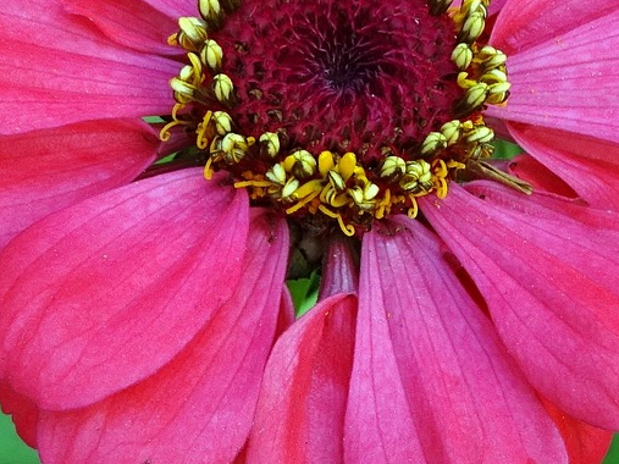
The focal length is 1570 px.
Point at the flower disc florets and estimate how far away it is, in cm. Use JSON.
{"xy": [338, 75], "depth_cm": 13.5}
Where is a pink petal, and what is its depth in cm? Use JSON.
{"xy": [443, 423], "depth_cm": 12.1}
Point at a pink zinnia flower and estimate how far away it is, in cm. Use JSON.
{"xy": [329, 127], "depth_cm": 13.2}
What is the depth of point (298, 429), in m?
0.121
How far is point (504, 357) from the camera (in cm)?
12.6
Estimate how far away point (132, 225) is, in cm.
12.3
